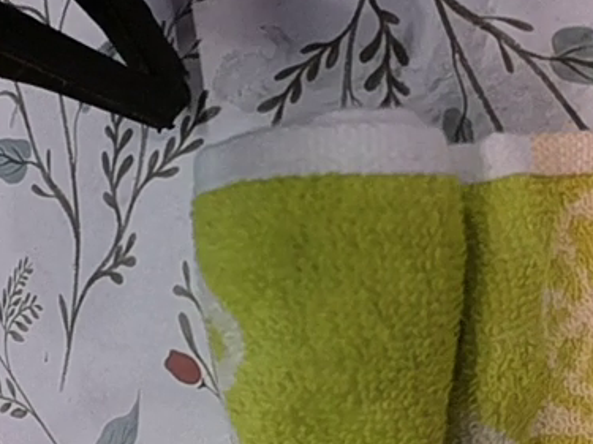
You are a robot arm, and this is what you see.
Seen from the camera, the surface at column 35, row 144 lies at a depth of 0.156 meters.
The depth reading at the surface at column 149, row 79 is 0.125 meters.
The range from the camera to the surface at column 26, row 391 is 0.144 meters.
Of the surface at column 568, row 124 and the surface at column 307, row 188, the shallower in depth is the surface at column 307, row 188.
